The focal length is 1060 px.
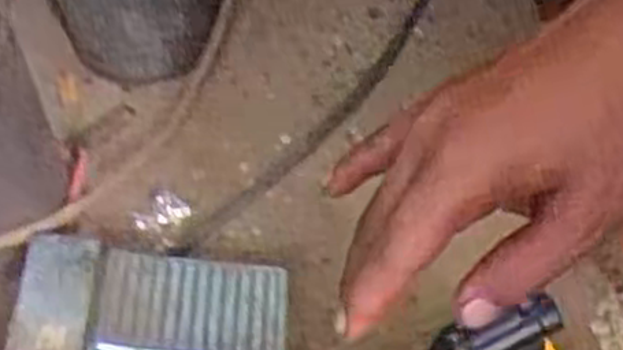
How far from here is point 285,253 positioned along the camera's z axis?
685 millimetres

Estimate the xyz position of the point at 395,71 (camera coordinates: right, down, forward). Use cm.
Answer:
(5.9, -7.3, 75.8)

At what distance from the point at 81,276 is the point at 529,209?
0.32 meters

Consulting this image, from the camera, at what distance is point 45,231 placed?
641 mm

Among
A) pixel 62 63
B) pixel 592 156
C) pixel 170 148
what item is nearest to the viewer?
pixel 592 156

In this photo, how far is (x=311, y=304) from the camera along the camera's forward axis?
2.168 feet

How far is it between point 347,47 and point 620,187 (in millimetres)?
476

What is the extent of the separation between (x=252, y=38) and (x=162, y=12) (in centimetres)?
6.6

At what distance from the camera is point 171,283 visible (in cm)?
61.0

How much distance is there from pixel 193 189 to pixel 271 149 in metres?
0.06

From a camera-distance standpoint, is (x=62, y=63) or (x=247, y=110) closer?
(x=247, y=110)

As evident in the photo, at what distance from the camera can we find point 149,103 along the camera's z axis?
789 millimetres

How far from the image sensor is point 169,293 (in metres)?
0.60

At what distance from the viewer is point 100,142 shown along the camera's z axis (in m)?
0.76

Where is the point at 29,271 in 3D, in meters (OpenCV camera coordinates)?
(-0.164, 0.056, 0.614)

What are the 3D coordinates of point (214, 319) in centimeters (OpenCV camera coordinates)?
(-5.5, 8.2, 60.2)

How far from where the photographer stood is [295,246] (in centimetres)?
68.3

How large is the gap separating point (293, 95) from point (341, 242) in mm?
141

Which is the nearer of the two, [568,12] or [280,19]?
[568,12]

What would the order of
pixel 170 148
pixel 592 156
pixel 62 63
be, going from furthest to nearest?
pixel 62 63, pixel 170 148, pixel 592 156

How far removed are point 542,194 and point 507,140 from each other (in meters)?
0.02

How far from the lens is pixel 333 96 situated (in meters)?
0.78

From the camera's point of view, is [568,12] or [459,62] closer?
[568,12]
